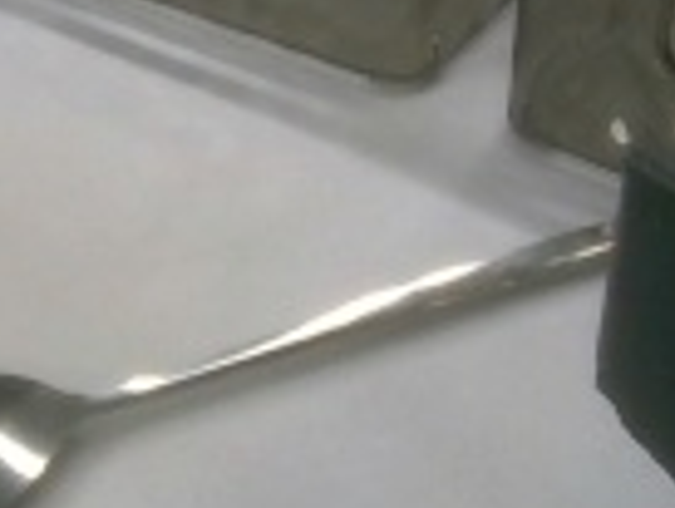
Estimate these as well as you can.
Input: point (352, 96) or point (588, 17) nearer to camera
Output: Point (588, 17).
Input: what depth is the spoon at (110, 397) at
Roughly is fine. Don't use digits.
Output: Twenty-one centimetres.
Input: What's the camera's distance to point (248, 229)? Roughly is fine. Don't use digits.
Output: Twenty-four centimetres.
Input: I want to know how far point (61, 140) is from the camera. Roughly is fine. Don't use digits.
Output: Twenty-seven centimetres.
Input: How far is point (253, 466) to the spoon at (110, 397)? Roughly is fine. Don't use digits.
Output: Three centimetres.
Input: Less than 50 centimetres between the lens and point (401, 56)? Yes or no?
Output: Yes.
